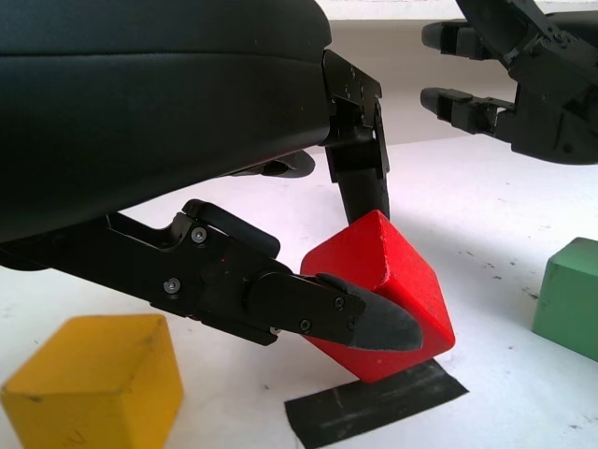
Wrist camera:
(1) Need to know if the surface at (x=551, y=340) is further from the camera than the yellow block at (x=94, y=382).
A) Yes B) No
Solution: A)
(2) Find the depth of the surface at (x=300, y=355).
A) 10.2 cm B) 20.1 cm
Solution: B)
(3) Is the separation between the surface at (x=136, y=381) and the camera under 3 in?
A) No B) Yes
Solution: A)
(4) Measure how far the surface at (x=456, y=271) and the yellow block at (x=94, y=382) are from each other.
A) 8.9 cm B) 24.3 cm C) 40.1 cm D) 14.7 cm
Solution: B)
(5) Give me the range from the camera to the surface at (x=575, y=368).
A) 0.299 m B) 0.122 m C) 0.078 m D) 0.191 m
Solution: D)
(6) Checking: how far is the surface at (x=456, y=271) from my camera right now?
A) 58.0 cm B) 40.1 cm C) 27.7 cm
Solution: C)
